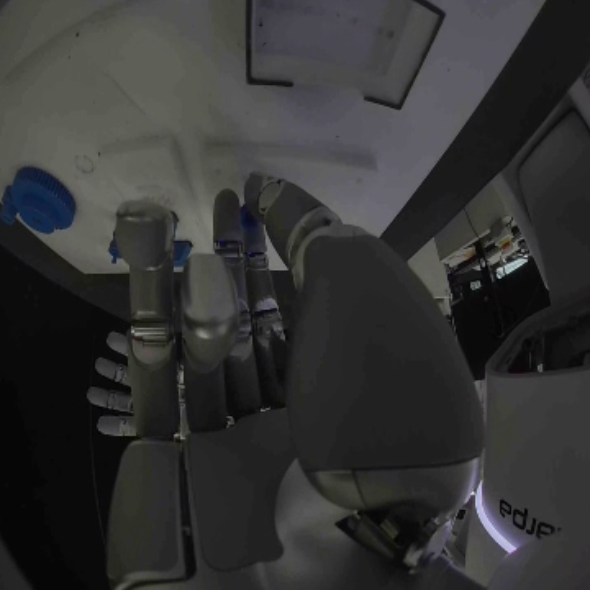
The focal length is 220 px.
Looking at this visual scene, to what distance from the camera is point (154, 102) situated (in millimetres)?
80

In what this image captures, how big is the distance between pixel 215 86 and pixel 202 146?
35 mm

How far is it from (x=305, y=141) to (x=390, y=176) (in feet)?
0.23

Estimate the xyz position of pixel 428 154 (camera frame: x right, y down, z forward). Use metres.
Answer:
(0.094, -0.078, 0.124)

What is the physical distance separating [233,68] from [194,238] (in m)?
0.14

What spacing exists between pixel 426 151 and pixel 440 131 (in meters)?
0.02

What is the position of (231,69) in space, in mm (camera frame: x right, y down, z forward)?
(-29, -82, 76)

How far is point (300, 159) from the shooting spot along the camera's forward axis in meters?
0.12

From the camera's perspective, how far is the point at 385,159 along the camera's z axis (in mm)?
130

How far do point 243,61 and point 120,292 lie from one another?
1.223ft

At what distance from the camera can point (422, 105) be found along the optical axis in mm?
93

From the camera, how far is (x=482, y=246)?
801mm

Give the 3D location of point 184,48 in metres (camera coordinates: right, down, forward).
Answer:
(-0.048, -0.084, 0.063)

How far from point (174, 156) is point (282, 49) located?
86 mm

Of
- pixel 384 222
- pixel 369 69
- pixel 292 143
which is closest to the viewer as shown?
pixel 369 69

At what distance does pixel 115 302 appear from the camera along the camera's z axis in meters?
0.35

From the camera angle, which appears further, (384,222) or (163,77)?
(384,222)

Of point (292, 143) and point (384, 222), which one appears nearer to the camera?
point (292, 143)

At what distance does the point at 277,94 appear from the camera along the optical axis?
9.0cm

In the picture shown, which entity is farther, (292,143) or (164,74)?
(292,143)

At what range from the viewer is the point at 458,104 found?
0.09 meters

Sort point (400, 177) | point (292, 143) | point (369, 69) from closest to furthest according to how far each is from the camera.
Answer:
point (369, 69) → point (292, 143) → point (400, 177)

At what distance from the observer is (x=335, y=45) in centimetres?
5.8
